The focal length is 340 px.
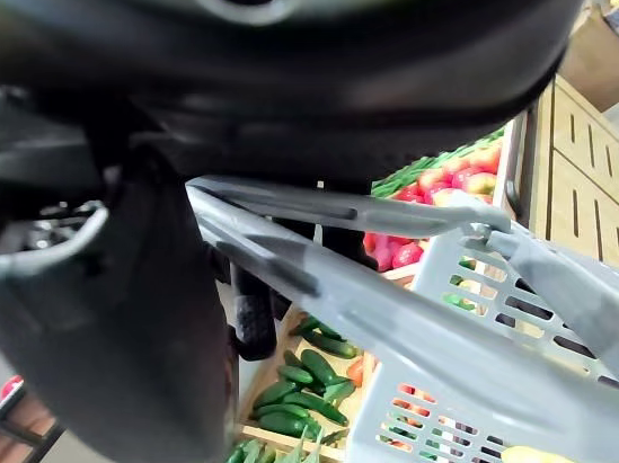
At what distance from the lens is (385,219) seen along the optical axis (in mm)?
109

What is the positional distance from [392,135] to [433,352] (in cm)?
5.2

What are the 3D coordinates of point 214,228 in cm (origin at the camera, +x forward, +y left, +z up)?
(8.7, 2.4, 0.1)

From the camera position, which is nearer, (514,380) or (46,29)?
(46,29)

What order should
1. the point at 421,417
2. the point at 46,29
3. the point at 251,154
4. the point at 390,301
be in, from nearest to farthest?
the point at 46,29 < the point at 251,154 < the point at 390,301 < the point at 421,417

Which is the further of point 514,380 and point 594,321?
point 594,321

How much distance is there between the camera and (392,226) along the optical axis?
110mm

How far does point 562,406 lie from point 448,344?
1.04 inches

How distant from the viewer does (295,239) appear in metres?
0.090

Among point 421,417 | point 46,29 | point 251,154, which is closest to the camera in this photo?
point 46,29

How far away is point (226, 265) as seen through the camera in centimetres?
9.7

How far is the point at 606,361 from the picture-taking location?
0.318 ft

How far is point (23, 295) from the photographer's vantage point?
0.132ft

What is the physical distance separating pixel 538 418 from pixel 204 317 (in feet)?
0.250

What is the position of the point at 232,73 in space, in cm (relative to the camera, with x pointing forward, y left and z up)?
(4.4, 1.0, 2.1)

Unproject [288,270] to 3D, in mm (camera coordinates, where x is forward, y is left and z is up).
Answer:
(90, 6, -10)

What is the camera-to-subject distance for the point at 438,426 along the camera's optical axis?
0.902 ft

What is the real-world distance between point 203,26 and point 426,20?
28mm

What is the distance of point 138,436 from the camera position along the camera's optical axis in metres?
0.063

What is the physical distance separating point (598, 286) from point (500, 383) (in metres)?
0.065

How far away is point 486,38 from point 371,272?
5.5 cm

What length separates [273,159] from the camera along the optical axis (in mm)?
65

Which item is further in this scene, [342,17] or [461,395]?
[461,395]
